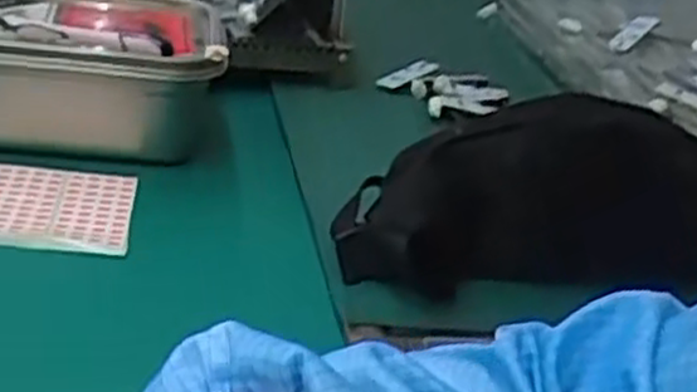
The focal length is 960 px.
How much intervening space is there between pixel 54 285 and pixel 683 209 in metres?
0.41

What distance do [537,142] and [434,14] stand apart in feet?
1.64

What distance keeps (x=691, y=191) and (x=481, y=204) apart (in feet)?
0.47

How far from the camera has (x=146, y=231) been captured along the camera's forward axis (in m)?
0.67

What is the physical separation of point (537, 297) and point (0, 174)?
1.219 ft

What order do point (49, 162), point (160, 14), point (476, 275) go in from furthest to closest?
1. point (160, 14)
2. point (49, 162)
3. point (476, 275)

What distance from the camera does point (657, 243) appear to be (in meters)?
0.64

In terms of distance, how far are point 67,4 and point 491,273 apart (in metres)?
0.40

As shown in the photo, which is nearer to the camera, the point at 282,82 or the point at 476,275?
the point at 476,275

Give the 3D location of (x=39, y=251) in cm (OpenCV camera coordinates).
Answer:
(-19.3, 3.5, 58.8)

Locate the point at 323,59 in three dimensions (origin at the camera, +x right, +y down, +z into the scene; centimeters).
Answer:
(-2.3, -12.6, 88.8)

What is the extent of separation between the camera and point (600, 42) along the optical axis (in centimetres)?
101.6

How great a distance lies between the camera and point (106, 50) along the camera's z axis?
0.66m

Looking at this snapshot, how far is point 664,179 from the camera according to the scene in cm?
62.1

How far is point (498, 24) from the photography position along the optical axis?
1145 millimetres

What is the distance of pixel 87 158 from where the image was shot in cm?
69.1

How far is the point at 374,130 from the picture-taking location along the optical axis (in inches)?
36.13

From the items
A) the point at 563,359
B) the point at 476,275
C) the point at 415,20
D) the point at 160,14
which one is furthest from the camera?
the point at 415,20

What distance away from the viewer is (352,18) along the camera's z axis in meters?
0.92

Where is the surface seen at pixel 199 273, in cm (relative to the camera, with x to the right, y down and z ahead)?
(-11.0, 5.7, 70.6)

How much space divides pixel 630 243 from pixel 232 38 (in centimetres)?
42.1

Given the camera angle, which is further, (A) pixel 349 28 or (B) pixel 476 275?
(A) pixel 349 28

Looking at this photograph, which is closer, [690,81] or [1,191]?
[1,191]
